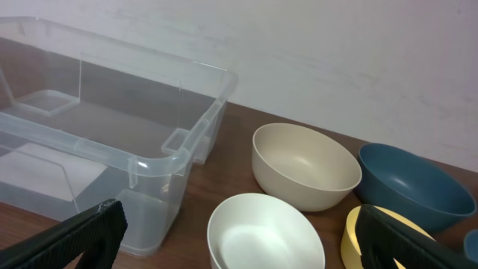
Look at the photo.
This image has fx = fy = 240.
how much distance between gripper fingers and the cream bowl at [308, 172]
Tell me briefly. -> Approximately 35.2 centimeters.
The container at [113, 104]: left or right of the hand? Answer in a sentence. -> The answer is left.
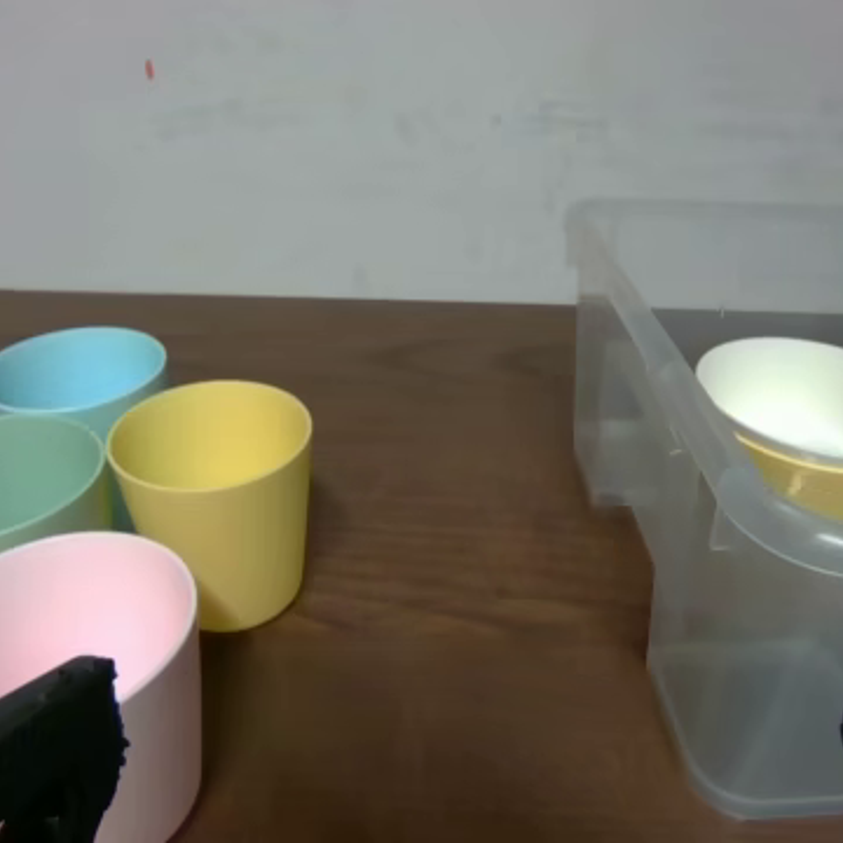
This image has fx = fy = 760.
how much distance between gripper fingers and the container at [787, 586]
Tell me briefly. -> Approximately 12.2 centimeters.
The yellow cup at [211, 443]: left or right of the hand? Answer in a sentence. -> The answer is left.
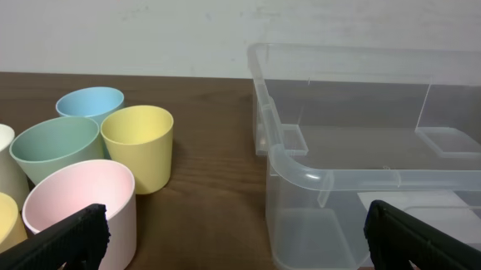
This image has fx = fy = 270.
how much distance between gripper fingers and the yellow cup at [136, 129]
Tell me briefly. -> Approximately 26.4 centimeters.
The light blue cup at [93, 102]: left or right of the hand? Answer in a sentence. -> The answer is left.
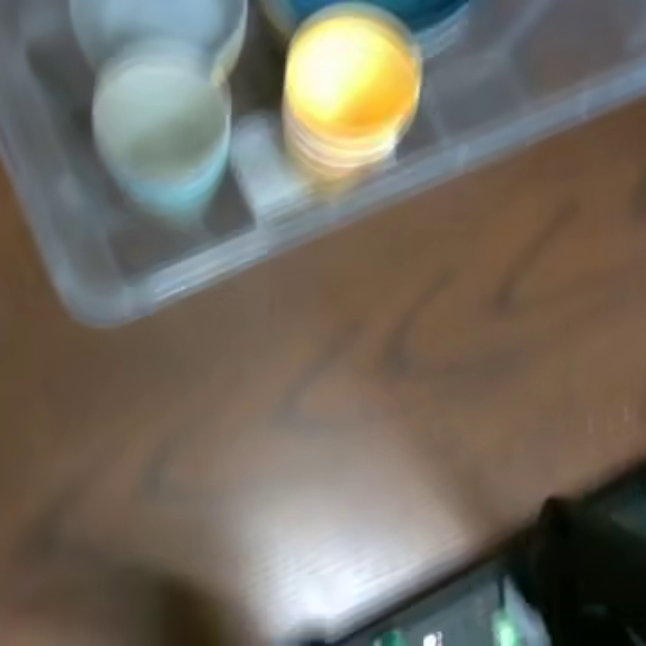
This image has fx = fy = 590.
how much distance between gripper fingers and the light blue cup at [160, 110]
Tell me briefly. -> Approximately 28.4 centimeters.
